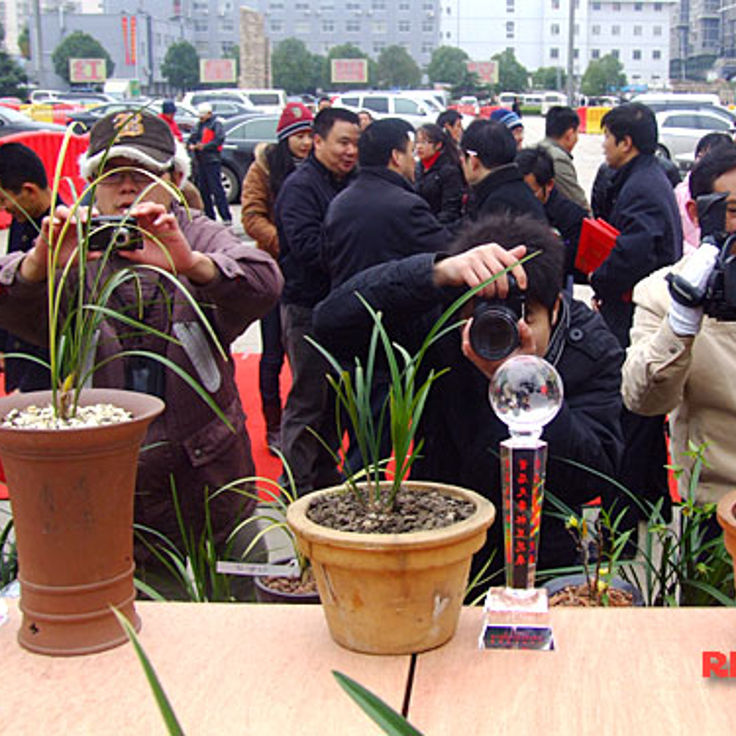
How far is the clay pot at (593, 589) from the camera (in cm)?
209.1
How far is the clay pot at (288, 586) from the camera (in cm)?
220.1
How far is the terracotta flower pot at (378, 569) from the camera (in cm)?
144.3
